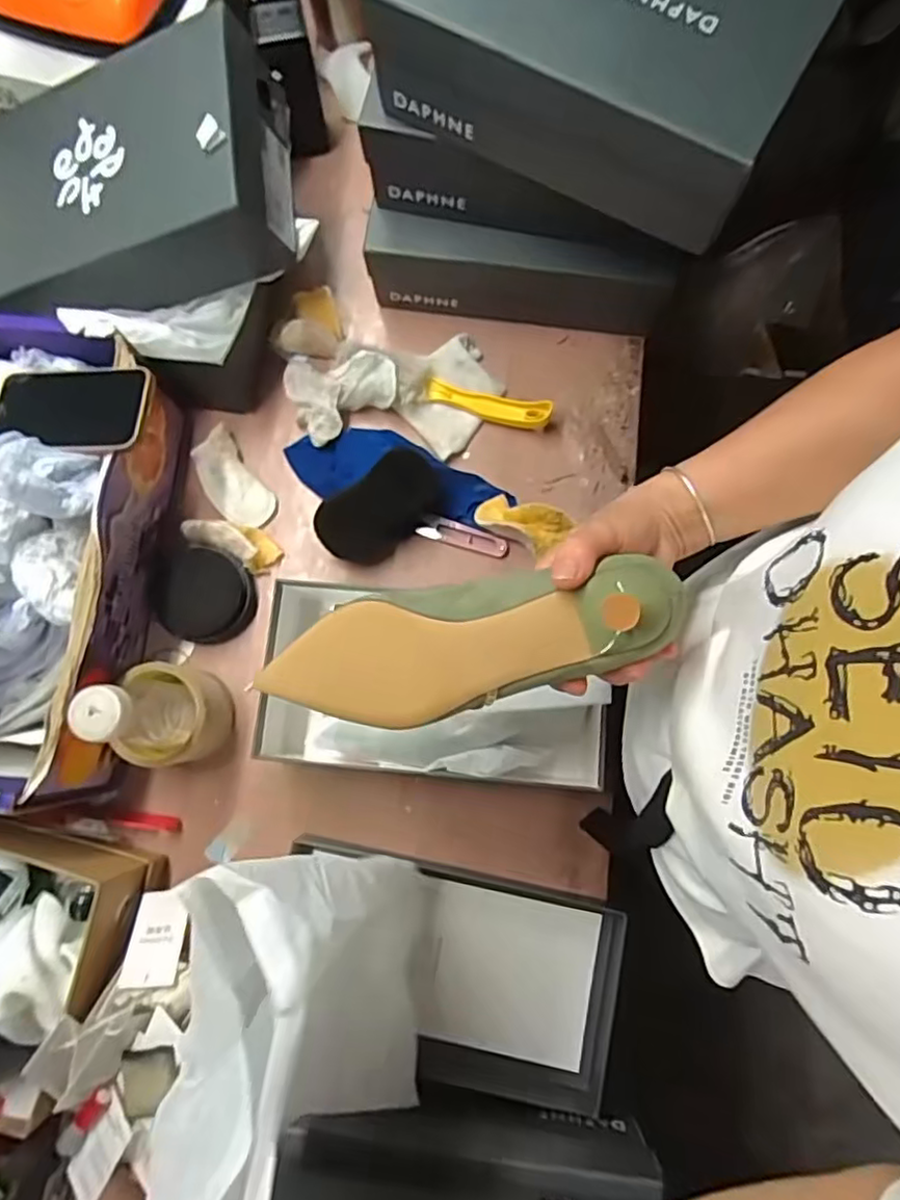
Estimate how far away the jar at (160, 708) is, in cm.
56.7
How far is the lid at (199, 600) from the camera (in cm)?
65.9
